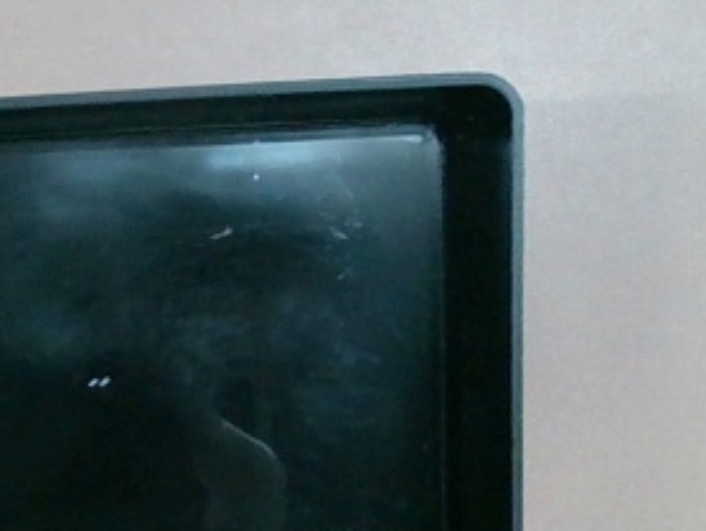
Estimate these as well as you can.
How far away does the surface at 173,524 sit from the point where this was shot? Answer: 40.7 cm.
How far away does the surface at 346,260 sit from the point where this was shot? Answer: 40.3 cm.
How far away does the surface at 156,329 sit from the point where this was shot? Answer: 40.0 cm.
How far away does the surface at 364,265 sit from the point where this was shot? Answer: 40.4 cm.
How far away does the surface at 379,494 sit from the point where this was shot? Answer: 41.2 cm.
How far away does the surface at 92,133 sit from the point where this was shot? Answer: 38.1 cm.
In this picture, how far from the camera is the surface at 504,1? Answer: 41.7 cm.
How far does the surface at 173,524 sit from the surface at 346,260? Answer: 13.3 cm.
